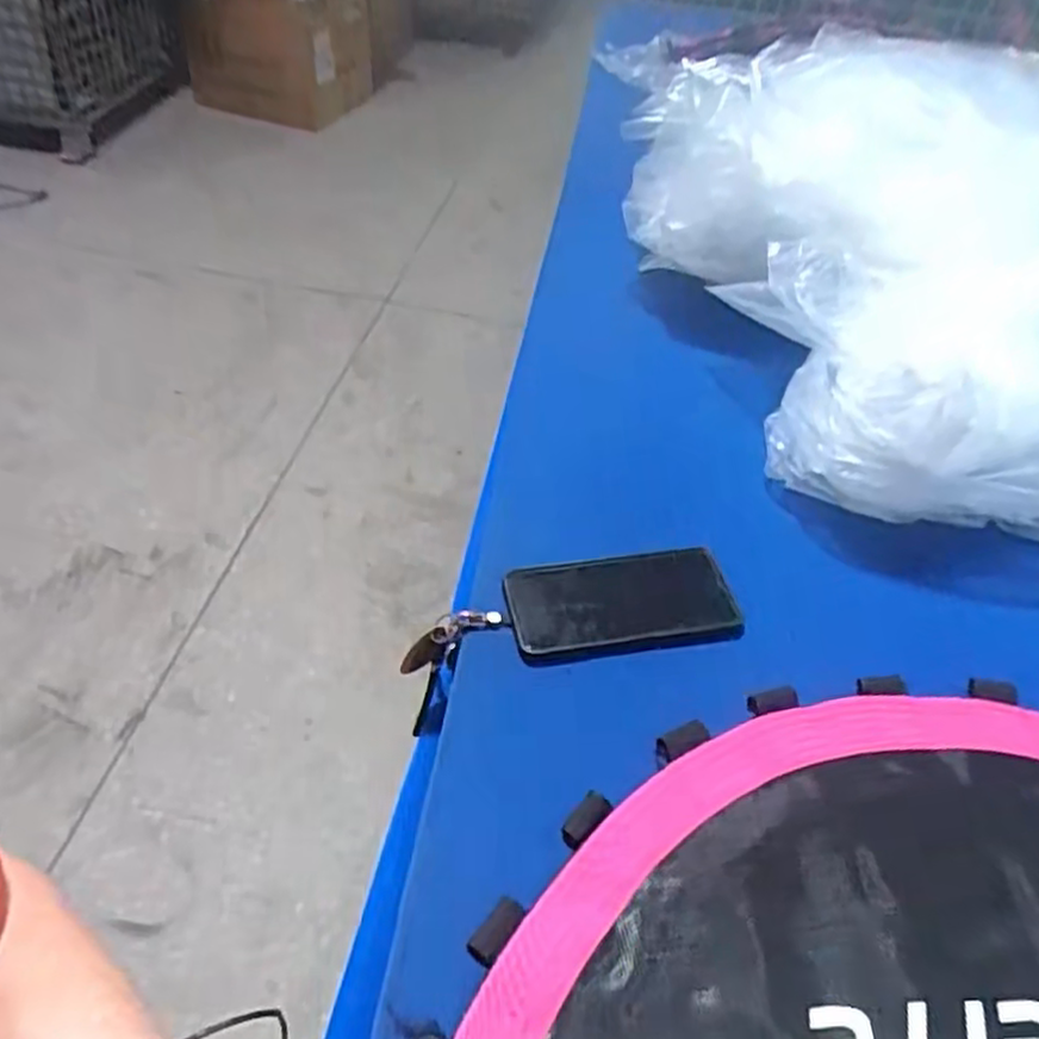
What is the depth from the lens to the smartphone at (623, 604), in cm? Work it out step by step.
Edge pixels: (509, 618), (730, 590)
Real size across the line of sight: about 16.1 cm
Size in pixels = sqrt((730 - 509)^2 + (618 - 590)^2) = 223 px
Focal length: about 790 px
Depth = focal length * real size / size in pixels = 790 * 16.1 / 223 = 57.0 cm
